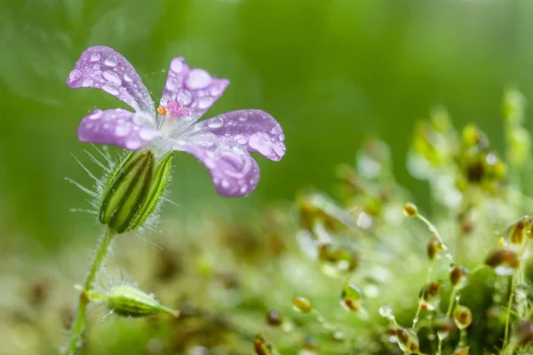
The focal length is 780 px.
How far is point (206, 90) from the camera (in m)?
0.055
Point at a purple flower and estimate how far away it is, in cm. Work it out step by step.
Pixel: (177, 119)
Opposite edges: (70, 74), (278, 160)
Apparent span = √((278 − 70)² + (160 − 74)²) = 225 px
Physical span ≈ 1.5 cm
Depth = focal length × physical span ÷ apparent span = 780 × 1.5 ÷ 225 = 5.2 cm
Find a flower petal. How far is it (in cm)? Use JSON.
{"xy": [247, 131], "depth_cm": 5.3}
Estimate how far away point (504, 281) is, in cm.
5.8
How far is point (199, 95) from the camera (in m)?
0.055
